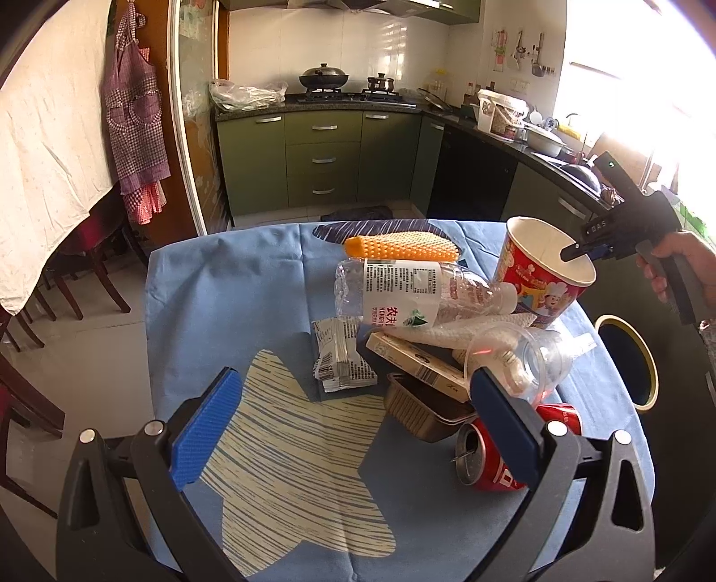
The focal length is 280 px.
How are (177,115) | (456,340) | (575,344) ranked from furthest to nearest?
(177,115), (575,344), (456,340)

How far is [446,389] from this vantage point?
0.211m

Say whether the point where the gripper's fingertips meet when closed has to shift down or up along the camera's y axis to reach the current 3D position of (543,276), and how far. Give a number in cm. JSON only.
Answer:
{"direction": "up", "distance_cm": 5.3}

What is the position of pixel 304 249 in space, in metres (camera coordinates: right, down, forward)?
(-0.071, -0.063, 0.379)

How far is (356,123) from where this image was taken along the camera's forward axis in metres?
1.444

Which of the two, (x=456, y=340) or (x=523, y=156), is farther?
(x=523, y=156)

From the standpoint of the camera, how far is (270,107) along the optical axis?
1.259 meters

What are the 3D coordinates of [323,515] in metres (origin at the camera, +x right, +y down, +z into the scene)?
(-0.025, 0.176, 0.166)

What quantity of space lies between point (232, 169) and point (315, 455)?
1.696 metres

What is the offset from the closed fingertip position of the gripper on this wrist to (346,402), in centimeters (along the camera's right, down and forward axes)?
(-0.8, 6.6, 11.2)

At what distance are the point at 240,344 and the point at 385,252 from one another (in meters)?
0.193

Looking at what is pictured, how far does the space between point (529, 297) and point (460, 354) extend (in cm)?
11.3

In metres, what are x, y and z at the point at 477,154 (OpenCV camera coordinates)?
(0.585, -0.669, 1.110)

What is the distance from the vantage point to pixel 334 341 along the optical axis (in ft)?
0.825

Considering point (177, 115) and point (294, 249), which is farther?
point (177, 115)

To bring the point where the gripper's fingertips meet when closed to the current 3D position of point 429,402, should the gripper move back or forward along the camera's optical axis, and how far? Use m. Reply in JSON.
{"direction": "forward", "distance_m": 0.058}

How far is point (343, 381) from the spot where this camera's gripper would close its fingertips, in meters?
0.116

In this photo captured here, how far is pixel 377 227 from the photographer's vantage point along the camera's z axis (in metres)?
0.410

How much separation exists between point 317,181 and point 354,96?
2.134 ft

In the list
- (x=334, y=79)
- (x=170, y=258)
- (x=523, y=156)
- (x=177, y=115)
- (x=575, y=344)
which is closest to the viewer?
(x=575, y=344)

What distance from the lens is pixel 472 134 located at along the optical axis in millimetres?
1077

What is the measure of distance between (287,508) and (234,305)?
0.236 metres

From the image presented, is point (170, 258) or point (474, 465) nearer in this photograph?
point (474, 465)

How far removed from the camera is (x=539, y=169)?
2.564ft

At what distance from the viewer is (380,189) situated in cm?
182.5

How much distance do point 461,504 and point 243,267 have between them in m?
0.373

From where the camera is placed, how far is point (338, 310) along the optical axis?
0.246 metres
